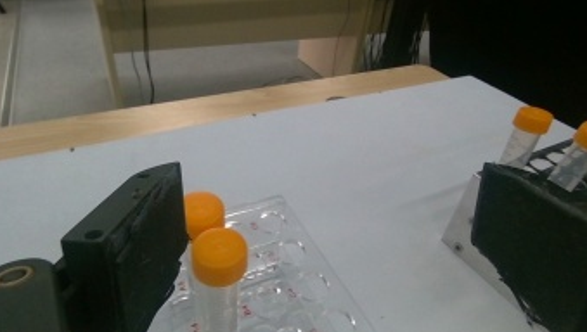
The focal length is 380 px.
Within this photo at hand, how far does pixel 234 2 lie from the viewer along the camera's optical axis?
1.521 meters

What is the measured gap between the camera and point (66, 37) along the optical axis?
2451 mm

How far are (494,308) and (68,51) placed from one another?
2627 mm

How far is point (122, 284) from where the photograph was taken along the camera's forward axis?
0.217 feet

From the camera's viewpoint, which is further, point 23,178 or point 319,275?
point 23,178

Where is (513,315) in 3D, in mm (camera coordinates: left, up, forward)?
(-159, -109, 268)

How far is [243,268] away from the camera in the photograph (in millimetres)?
140

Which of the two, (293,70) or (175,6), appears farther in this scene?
(293,70)

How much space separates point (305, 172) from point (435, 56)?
134.0 cm

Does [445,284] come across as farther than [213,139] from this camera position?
No

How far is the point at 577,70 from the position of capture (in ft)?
3.306

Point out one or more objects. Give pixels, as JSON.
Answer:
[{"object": "clear rack", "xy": [296, 301]}]

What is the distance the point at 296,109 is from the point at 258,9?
1.251 meters

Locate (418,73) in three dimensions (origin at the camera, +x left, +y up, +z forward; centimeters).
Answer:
(-22.1, 16.4, 67.2)

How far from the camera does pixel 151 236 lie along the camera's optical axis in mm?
77

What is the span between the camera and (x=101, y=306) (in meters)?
0.066

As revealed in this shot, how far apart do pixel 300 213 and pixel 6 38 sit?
279.5 cm

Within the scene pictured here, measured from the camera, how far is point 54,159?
0.356 metres
